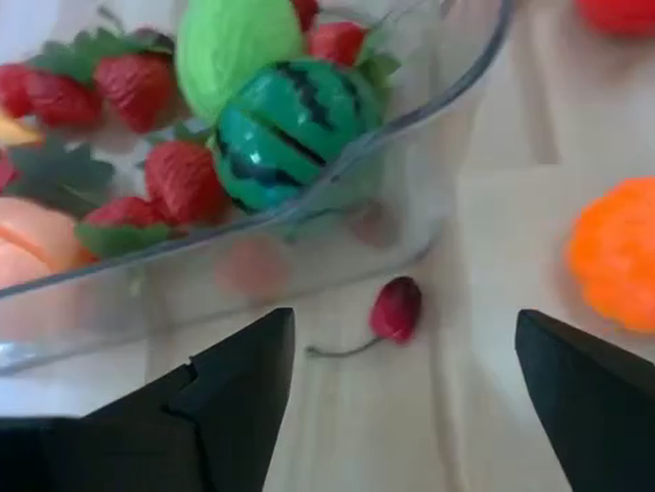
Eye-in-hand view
> To make the small cherry located at (395, 315)'s bounding box enclose the green fruit located at (240, 34) as well, do you extend it on the left or right side?
Left.
> To set a cup at the far left of the pair in the image, next to which object should it go, the green fruit located at (240, 34) or the small cherry located at (395, 315)?
The green fruit.
